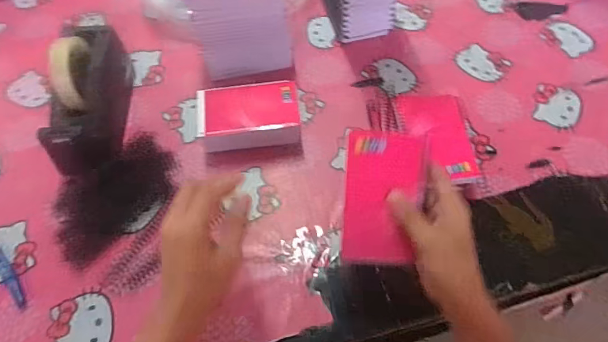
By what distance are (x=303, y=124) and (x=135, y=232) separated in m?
0.284

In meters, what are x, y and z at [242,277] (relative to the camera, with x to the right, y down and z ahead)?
(-0.077, 0.133, 0.521)

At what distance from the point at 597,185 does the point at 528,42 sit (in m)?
0.278

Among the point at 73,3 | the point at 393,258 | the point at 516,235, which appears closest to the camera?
the point at 393,258

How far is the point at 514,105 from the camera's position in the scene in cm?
65.4

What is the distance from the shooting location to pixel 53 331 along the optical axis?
1.634 feet

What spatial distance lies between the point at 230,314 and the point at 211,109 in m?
0.278

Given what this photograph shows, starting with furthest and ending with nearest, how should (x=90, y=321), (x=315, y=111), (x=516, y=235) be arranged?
(x=315, y=111) > (x=516, y=235) > (x=90, y=321)

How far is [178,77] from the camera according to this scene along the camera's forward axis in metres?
0.693

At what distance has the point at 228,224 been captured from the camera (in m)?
0.386

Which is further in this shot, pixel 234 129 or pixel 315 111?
pixel 315 111

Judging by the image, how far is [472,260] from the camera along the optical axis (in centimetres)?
40.2

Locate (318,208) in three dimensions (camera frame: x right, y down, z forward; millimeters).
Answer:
(19, 51, 573)

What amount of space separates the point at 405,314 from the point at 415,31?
1.573 feet

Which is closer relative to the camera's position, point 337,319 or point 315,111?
point 337,319

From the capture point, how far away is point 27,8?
781mm

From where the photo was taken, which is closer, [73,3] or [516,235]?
[516,235]

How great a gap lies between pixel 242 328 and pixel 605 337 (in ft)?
4.580

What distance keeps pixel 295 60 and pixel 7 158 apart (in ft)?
1.540

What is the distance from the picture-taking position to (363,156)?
0.423 meters

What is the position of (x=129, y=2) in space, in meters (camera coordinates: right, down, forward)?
(-0.334, -0.324, 0.798)

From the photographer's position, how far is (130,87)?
669mm

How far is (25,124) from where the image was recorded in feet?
2.143
